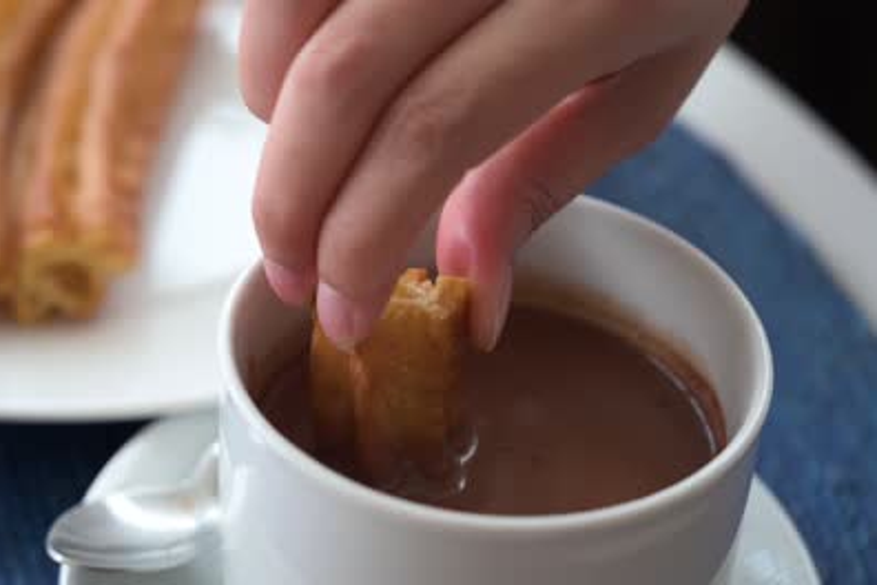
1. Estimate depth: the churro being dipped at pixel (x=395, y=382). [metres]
In camera coordinates, the churro being dipped at pixel (x=395, y=382) has a depth of 0.371 m.
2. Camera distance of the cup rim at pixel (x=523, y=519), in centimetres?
The cup rim at pixel (x=523, y=519) sits 33.4 cm from the camera.
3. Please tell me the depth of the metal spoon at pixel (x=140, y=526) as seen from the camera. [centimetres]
Measured from the camera, the metal spoon at pixel (x=140, y=526) is 40.9 cm away.
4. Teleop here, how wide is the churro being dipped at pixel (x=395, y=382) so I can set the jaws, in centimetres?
The width of the churro being dipped at pixel (x=395, y=382) is 2.7 cm.
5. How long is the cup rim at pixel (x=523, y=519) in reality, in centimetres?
The length of the cup rim at pixel (x=523, y=519) is about 8.4 cm.
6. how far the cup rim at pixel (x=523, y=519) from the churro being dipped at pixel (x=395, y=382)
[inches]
As the crow flies, the cup rim at pixel (x=523, y=519) to the churro being dipped at pixel (x=395, y=382) is 1.8 in.
